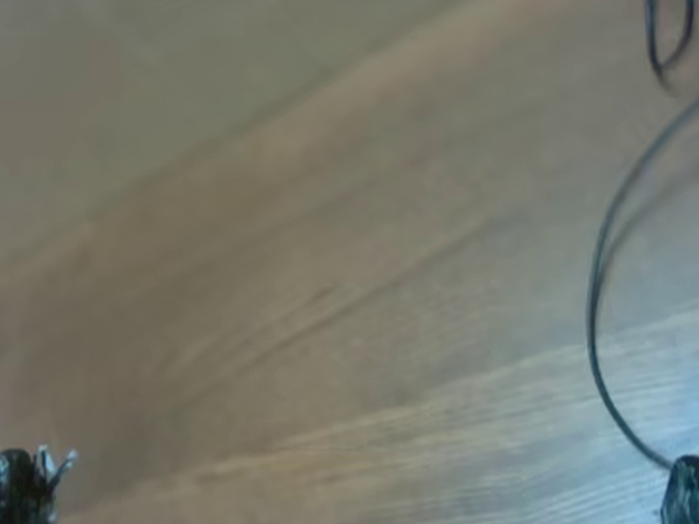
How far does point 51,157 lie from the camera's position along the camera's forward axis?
2.414 feet

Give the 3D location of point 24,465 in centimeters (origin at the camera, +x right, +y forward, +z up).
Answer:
(-4.6, 9.0, -2.9)

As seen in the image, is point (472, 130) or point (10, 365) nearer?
point (472, 130)

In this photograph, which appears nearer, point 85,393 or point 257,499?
point 257,499

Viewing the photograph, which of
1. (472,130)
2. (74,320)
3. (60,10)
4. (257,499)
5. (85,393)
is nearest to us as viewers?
(257,499)

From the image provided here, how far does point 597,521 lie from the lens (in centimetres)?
36.4

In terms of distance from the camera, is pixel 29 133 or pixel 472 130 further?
pixel 29 133

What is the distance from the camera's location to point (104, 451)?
62.0cm

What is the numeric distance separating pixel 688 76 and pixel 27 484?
491 millimetres

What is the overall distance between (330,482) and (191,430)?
0.162 meters

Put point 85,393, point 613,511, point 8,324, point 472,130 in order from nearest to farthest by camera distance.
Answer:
point 613,511, point 472,130, point 85,393, point 8,324

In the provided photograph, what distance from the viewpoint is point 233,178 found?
69.1 centimetres

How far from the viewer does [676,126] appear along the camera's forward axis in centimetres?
43.5

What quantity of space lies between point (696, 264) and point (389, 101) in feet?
1.056

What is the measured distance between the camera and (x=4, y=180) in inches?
29.85

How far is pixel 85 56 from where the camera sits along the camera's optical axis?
0.630 metres

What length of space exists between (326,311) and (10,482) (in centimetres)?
45.6

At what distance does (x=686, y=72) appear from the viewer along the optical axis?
0.449 meters

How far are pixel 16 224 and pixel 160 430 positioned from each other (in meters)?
0.407

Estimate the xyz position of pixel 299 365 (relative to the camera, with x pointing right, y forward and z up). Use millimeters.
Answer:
(-42, 533, -87)

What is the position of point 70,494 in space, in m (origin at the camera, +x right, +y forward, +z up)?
(-0.276, 0.623, -0.230)

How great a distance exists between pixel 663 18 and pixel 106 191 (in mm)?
640

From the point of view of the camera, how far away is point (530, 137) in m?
0.499
